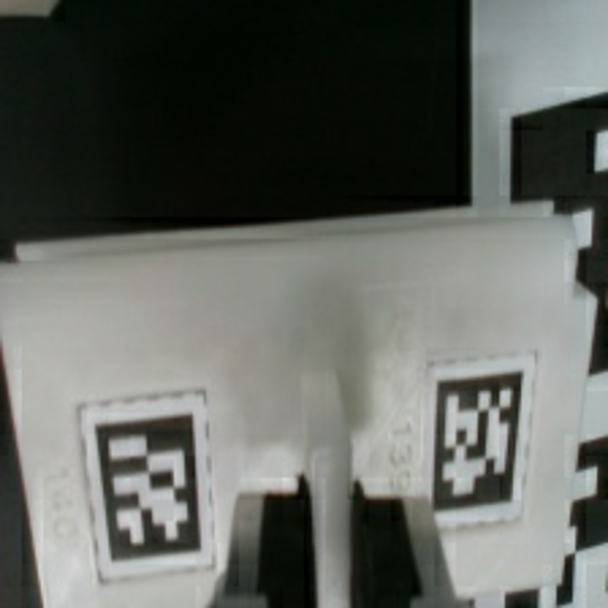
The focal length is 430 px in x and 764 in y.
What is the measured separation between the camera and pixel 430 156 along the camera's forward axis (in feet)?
0.38

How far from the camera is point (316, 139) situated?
11.4 centimetres

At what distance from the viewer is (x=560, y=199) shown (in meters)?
0.12

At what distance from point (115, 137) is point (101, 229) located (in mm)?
15

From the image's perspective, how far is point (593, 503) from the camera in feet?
0.47

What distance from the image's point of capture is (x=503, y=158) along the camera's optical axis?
118 millimetres

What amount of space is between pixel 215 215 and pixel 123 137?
0.083ft

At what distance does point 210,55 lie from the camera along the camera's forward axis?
0.355ft

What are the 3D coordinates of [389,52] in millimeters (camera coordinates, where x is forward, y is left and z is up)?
(111, -21, 36)

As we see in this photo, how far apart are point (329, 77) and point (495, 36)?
43 millimetres

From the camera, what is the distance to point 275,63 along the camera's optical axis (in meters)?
0.11

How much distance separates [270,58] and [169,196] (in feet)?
0.11

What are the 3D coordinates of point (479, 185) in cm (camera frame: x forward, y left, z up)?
(11.9, -4.7, 1.8)

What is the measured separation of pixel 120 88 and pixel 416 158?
3.04 inches

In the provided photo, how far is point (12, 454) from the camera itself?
4.89 inches

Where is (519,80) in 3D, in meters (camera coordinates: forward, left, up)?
(0.114, -0.056, 0.033)

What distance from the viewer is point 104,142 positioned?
0.11m

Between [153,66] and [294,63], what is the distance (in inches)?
1.39
